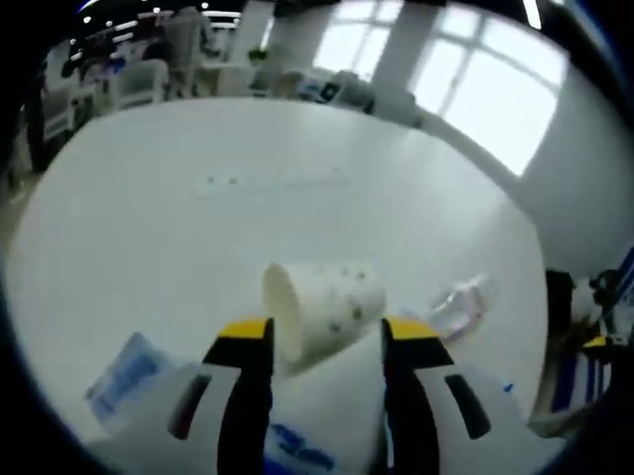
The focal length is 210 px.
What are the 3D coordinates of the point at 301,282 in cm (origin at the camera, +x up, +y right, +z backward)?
(-2.9, -1.4, -12.3)

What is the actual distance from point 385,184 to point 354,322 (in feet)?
1.090

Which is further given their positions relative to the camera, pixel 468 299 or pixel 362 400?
pixel 468 299

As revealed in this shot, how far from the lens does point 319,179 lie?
1.091 ft

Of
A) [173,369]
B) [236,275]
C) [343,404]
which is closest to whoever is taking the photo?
[173,369]

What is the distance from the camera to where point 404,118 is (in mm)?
1254

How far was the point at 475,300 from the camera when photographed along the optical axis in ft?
0.574

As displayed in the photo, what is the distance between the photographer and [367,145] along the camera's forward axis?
55.5 centimetres

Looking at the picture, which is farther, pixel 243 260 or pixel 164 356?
pixel 243 260

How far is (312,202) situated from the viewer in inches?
11.14

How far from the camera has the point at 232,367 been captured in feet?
0.214

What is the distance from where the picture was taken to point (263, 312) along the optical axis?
157mm

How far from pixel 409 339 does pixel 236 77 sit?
274.8 cm

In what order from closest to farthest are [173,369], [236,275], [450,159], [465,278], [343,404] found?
[173,369] < [343,404] < [236,275] < [465,278] < [450,159]

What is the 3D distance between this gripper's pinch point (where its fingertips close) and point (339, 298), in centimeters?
1.5

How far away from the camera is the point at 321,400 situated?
0.121m

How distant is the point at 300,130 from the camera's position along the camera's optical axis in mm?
485

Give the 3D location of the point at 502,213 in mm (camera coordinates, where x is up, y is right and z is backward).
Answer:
(90, 792, -692)

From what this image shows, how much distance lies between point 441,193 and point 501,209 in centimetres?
58.2

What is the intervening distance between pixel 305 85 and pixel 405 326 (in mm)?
2902

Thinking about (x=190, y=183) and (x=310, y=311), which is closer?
(x=310, y=311)

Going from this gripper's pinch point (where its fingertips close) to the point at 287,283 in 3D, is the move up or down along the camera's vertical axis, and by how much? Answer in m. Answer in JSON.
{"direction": "up", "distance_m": 0.019}

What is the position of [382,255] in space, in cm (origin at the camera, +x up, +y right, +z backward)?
(-2.7, 7.1, -25.2)

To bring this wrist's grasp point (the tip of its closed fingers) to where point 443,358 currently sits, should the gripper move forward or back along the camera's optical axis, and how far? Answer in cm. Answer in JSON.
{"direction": "back", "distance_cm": 5.8}

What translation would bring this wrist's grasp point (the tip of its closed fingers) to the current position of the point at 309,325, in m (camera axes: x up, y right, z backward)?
(-0.002, -0.006, 0.012)

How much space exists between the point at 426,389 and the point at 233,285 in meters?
0.163

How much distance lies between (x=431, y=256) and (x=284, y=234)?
21.2 centimetres
